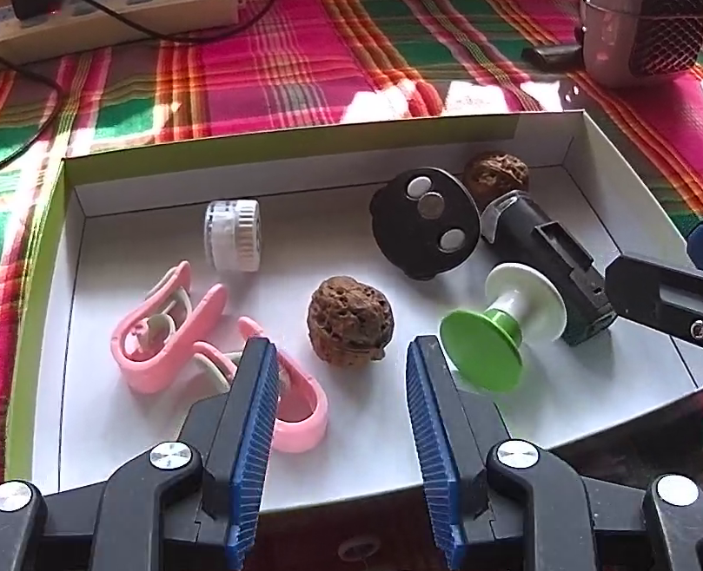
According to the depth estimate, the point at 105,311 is 189 mm from the camera.
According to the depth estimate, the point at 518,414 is 175 mm from the camera.
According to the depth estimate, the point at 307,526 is 137 mm from the camera.
